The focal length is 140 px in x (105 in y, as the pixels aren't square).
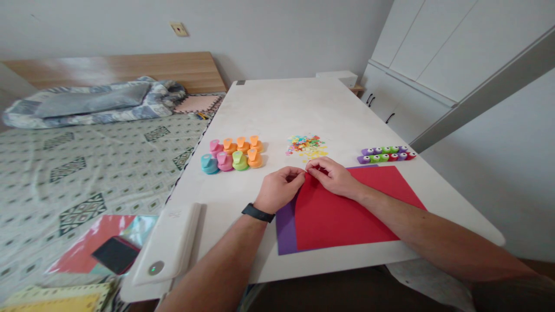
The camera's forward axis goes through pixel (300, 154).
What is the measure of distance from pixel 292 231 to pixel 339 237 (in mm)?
94

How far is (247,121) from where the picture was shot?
560mm

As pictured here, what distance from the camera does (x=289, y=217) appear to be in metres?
0.296

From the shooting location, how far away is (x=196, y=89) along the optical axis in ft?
4.677

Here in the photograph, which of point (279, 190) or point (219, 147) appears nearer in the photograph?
point (279, 190)

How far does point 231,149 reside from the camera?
0.414 metres

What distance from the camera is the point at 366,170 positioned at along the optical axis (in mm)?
378

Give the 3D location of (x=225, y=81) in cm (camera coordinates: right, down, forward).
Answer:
(-70.0, -89.4, 125.3)

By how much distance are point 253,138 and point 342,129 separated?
0.328m

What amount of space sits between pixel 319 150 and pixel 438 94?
91.4 cm

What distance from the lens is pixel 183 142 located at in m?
0.923

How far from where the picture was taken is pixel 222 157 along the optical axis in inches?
14.46

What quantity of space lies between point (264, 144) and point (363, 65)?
5.271ft

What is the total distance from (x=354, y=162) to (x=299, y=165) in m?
0.166

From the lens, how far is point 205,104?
1.164 meters

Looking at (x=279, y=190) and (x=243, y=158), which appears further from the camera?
(x=243, y=158)

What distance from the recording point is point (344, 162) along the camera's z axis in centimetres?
40.6

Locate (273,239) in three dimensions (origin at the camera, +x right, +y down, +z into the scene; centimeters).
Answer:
(-5.6, 22.7, 26.9)

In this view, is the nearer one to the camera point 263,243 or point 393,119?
point 263,243

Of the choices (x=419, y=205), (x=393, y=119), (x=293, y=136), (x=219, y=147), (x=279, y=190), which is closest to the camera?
(x=279, y=190)

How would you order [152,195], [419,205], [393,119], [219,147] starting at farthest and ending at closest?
[393,119] → [152,195] → [219,147] → [419,205]

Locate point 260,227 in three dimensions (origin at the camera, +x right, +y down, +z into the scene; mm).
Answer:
(-69, 168, 231)

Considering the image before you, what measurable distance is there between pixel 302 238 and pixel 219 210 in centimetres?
20.4
